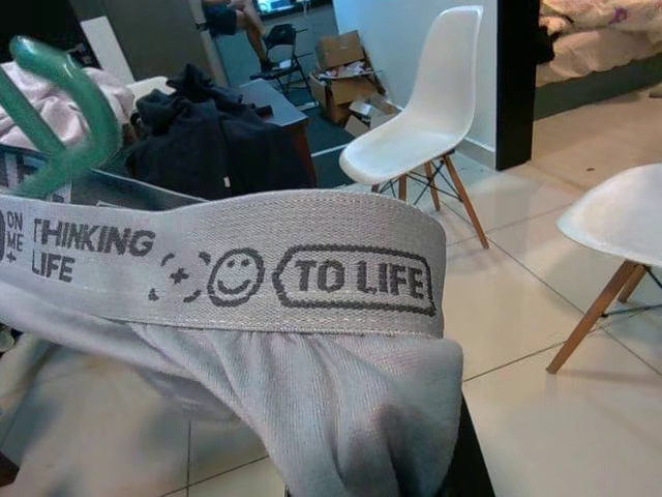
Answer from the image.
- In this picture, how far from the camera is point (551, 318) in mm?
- The z-distance from the camera to point (551, 318) is 1061 mm.
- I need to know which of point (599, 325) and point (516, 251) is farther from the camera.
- Comparing point (599, 325) with point (516, 251), the object at greater depth is point (516, 251).
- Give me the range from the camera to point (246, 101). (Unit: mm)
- The distance between the camera and point (246, 101) comes out to 1034 mm.
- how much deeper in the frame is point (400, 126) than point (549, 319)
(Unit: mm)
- In this image, point (400, 126) is behind point (549, 319) by roughly 280 mm.
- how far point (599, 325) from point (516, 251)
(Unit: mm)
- The vector from point (599, 325) to point (516, 251) has a length of 341 mm.
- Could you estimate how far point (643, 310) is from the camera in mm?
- Relative to the camera, point (643, 310) sits at a depth of 1004 mm.
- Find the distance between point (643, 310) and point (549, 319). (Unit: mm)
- The vector from point (643, 310) to point (549, 319) has a length of 208 mm.
